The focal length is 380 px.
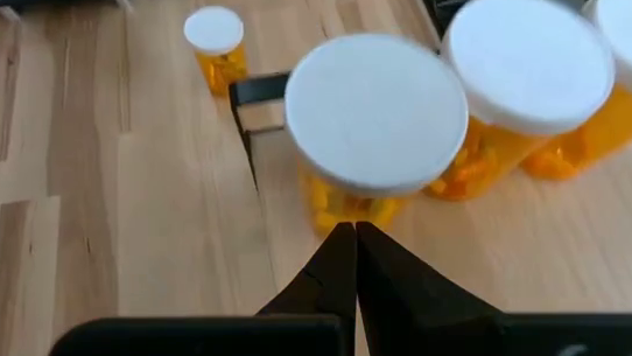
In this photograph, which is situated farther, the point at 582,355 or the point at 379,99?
the point at 379,99

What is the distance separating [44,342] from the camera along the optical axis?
0.261 meters

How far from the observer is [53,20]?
374 mm

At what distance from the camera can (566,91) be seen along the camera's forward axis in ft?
0.315

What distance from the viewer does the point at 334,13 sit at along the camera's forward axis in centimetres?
38.8

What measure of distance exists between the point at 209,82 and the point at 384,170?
282 mm

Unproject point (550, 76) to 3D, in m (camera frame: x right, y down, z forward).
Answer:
(0.062, -0.027, 0.098)

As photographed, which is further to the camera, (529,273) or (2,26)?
(2,26)

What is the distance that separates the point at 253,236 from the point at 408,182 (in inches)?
8.86

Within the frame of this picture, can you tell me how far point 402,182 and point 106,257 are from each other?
27.2 centimetres

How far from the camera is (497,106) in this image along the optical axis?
0.312 ft

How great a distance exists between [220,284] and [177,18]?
0.267 meters

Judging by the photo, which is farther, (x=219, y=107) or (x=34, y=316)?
(x=219, y=107)

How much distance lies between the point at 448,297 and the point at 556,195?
115mm

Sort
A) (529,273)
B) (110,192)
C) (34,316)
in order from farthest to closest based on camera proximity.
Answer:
(110,192) > (34,316) > (529,273)

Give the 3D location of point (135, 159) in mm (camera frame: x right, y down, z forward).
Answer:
(-149, -16, 317)

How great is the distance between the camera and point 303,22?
382 mm

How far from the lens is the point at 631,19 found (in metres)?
0.106

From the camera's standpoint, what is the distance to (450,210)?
147 mm

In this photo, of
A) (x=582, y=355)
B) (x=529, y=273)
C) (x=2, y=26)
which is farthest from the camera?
(x=2, y=26)

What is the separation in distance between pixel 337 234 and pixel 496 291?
0.077 m

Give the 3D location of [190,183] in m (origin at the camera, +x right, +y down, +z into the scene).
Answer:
(-0.101, 0.005, 0.310)

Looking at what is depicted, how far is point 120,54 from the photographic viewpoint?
360mm
